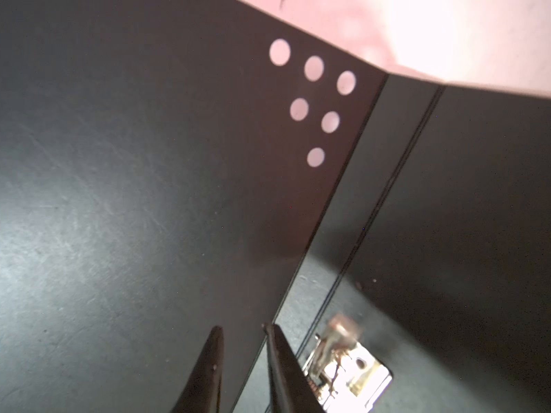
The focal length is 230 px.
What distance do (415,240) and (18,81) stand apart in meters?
0.162

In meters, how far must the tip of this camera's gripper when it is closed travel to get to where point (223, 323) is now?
0.051

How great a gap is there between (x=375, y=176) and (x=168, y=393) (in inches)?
6.82

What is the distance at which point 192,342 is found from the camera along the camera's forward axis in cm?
13.4

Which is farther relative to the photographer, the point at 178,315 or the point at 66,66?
the point at 178,315

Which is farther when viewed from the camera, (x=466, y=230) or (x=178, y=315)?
(x=178, y=315)

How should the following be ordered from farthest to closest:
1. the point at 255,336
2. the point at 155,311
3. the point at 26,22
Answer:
the point at 255,336 → the point at 155,311 → the point at 26,22

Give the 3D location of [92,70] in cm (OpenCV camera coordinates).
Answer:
(-6.8, -4.8, 7.6)

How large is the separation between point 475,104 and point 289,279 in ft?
0.356

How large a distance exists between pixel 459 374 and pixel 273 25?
0.478 ft

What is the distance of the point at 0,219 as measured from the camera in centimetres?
7.7

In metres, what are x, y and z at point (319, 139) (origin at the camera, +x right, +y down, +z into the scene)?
(0.021, -0.031, 0.120)

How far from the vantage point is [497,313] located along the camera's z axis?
0.092 m

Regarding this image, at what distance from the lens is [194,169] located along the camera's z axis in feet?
0.337

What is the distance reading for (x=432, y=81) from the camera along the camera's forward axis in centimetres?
10.2

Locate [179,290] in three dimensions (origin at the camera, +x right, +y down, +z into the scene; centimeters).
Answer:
(-5.4, 4.4, 12.2)

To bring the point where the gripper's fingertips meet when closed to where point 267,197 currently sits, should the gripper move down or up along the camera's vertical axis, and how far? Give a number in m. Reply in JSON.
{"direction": "up", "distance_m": 0.054}

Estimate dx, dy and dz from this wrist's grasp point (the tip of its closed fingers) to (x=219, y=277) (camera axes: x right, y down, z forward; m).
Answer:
(-0.017, -0.012, 0.034)

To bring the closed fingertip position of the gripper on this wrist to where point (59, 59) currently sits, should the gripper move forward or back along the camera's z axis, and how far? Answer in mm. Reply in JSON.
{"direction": "back", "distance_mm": 22}

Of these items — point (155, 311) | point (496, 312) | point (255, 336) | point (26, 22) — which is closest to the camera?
point (26, 22)

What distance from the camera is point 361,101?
0.384ft

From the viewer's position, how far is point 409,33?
0.324 feet

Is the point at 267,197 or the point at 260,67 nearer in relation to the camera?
the point at 260,67

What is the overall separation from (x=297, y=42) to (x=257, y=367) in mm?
173

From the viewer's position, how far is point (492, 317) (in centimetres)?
9.3

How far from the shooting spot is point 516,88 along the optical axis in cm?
8.4

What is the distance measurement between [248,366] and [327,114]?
0.151 m
